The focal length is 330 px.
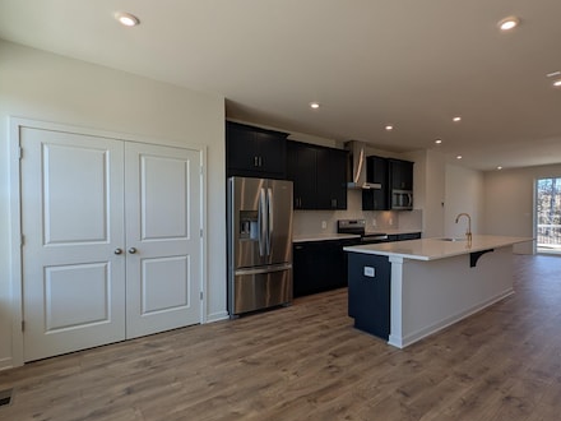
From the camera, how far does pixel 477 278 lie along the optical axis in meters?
3.91

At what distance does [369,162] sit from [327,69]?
354cm

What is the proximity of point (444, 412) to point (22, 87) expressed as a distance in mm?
4034

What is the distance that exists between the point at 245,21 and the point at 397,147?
16.3 feet

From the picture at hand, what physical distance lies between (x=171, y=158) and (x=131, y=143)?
386mm

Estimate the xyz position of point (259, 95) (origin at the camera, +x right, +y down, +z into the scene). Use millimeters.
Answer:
(-213, -1303, 3794)

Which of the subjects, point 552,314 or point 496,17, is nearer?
point 496,17

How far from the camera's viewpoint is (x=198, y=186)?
3.79 m

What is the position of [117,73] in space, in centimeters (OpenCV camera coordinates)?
(-151, -130, 335)

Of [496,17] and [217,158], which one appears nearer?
[496,17]

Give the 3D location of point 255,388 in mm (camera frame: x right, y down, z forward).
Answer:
(-168, 1302, 2398)

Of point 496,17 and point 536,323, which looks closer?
point 496,17

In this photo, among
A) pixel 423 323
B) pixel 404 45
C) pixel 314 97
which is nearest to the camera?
pixel 404 45

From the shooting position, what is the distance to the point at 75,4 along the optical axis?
7.73 ft

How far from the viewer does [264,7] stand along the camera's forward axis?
2.21m

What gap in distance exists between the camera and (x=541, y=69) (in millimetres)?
2763

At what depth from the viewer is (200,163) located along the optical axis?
3.79 m

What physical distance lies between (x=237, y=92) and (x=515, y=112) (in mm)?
3559

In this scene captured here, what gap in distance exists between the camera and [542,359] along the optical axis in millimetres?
2562

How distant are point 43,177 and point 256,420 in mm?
2629

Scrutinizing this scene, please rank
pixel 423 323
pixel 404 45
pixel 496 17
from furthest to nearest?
1. pixel 423 323
2. pixel 404 45
3. pixel 496 17

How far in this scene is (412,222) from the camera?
698 cm

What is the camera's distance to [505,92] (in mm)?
3349
